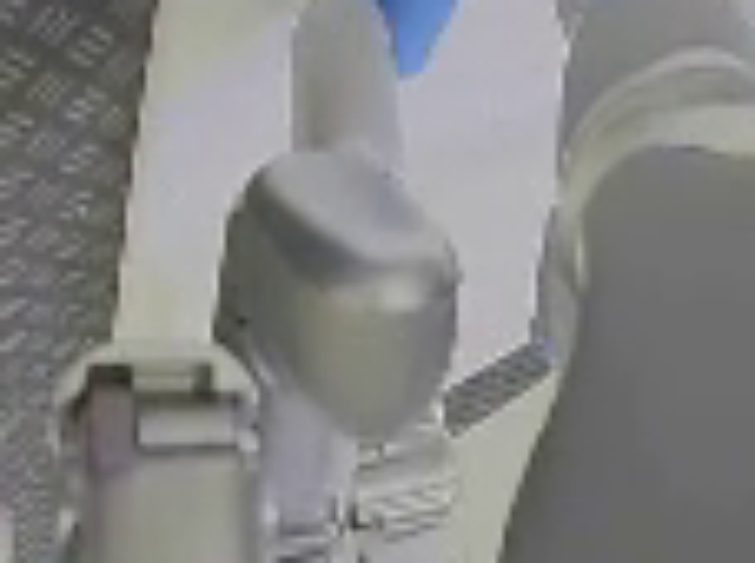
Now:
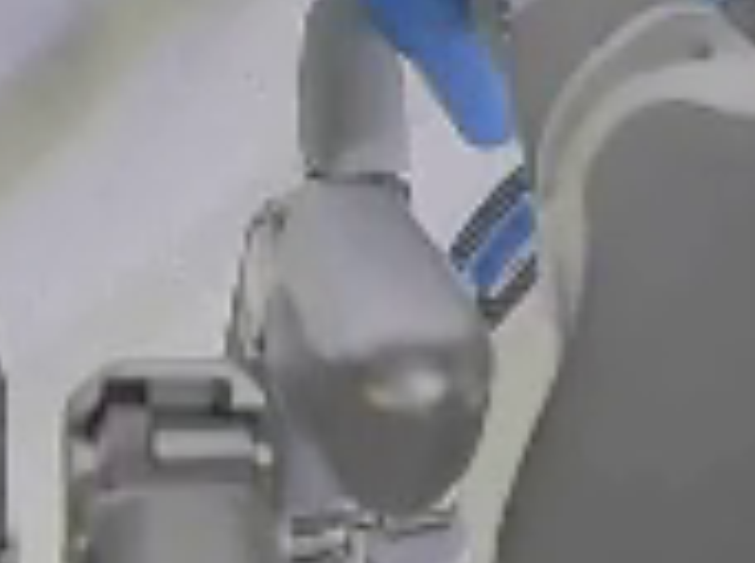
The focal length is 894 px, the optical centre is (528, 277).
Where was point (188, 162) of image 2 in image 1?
[490, 81]
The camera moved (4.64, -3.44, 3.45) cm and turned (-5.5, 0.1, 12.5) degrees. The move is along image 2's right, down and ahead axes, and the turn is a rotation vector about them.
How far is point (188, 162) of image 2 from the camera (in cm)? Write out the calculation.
Match in image 1: (490, 81)
Lens distortion: too large to triangulate
Depth ≈ 16.4 cm
